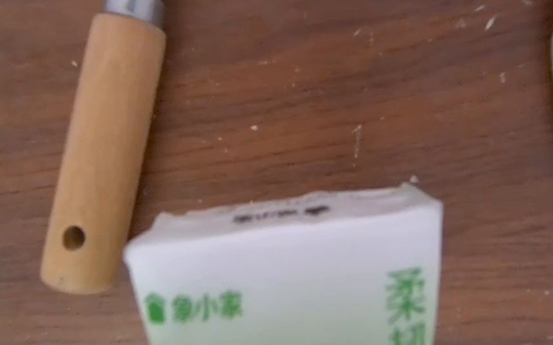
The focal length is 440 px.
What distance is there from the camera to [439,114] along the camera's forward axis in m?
0.146

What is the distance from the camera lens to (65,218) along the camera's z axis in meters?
0.130

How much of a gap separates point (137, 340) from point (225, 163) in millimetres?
63

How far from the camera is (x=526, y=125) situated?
0.478 feet

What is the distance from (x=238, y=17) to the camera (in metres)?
0.144

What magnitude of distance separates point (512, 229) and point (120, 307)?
13.3cm

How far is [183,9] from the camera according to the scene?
0.144m

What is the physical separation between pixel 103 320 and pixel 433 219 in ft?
0.410

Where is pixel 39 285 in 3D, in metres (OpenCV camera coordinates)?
(-0.081, 0.035, 0.152)

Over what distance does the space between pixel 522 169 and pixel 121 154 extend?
5.09 inches

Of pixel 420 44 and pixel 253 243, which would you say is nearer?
pixel 253 243

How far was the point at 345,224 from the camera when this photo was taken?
64mm

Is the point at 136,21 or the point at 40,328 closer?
the point at 136,21

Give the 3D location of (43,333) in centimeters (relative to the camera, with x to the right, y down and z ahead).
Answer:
(-7.9, 5.0, 15.3)

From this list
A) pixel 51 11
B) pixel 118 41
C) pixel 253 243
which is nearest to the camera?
pixel 253 243

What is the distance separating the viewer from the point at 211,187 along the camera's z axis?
148 mm

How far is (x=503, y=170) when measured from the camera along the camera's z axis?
5.76 inches
